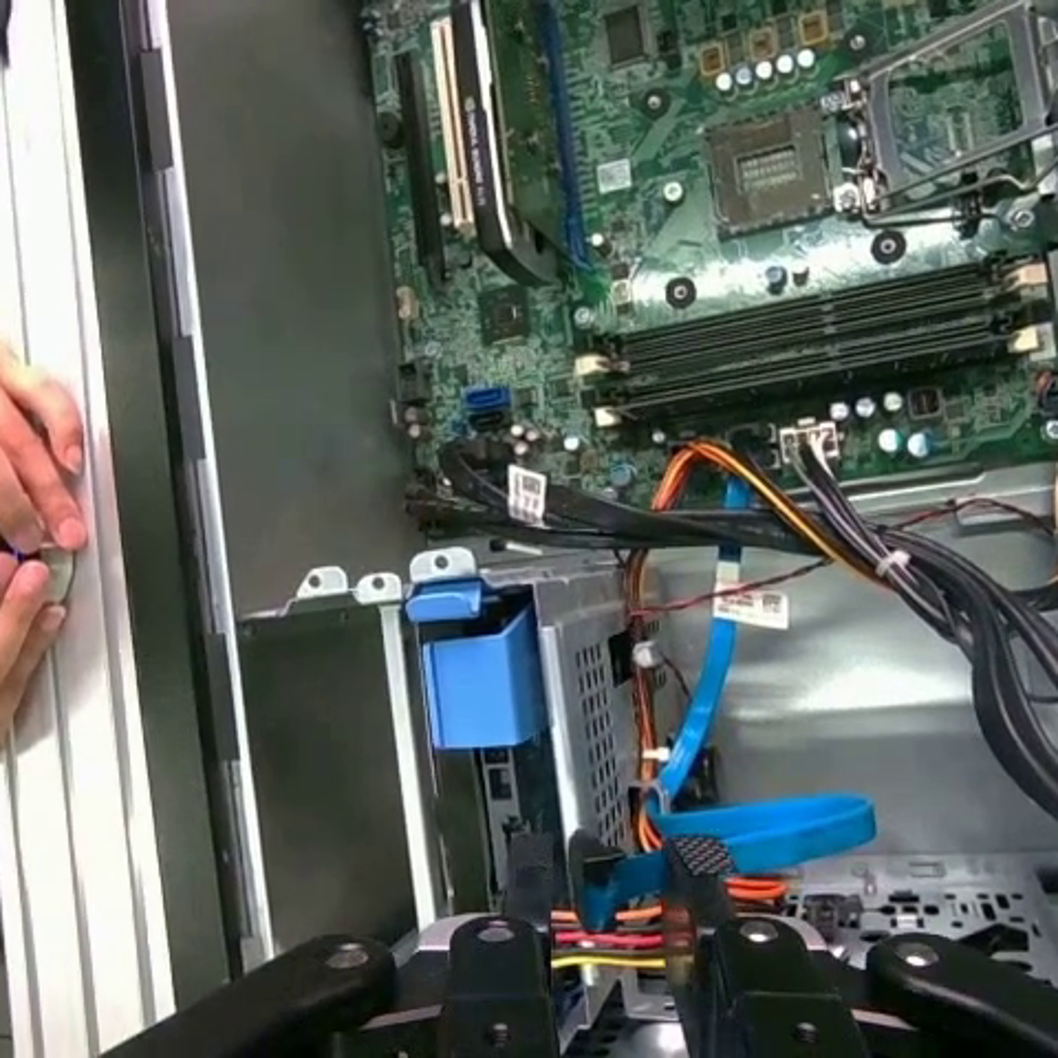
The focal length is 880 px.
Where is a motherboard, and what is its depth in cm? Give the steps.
Pixel: (748, 221)
Edge pixels: (393, 253), (1052, 241)
Span in the image = √((1052 - 393)² + (253 - 241)²) = 659 px
Real span ≈ 25.4 cm
Distance = focal length · real span / span in the image = 880 · 25.4 / 659 = 33.9 cm
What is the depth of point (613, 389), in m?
0.333
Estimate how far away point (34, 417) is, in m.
0.453
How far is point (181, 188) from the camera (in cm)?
22.6
